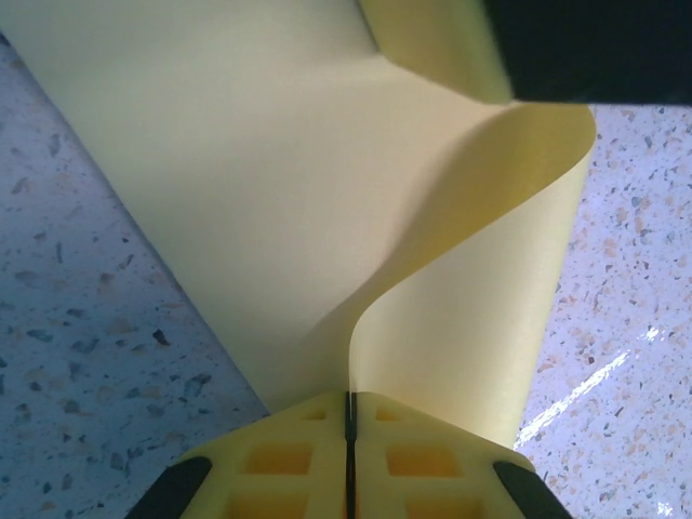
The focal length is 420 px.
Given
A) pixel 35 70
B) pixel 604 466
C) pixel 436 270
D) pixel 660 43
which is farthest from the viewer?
pixel 604 466

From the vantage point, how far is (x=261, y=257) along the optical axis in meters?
0.085

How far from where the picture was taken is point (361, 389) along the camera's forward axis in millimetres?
94

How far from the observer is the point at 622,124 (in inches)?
4.24

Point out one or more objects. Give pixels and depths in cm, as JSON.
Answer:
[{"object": "paper", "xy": [324, 184], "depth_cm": 8.6}]

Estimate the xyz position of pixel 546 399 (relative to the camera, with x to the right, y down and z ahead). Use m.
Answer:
(0.054, 0.038, 0.112)

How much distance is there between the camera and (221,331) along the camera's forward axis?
8.4cm

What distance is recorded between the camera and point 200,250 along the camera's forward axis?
0.267 ft

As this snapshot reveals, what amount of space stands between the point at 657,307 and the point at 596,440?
42 mm

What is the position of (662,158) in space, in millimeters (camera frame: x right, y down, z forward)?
(86, -27, 113)

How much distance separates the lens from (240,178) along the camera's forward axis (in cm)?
8.2

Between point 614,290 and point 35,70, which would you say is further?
point 614,290

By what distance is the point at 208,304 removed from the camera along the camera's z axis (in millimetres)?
83

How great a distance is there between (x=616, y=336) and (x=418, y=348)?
0.062m

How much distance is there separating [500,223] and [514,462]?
0.055 metres

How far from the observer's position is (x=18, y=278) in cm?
7.3

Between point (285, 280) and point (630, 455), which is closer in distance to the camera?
point (285, 280)
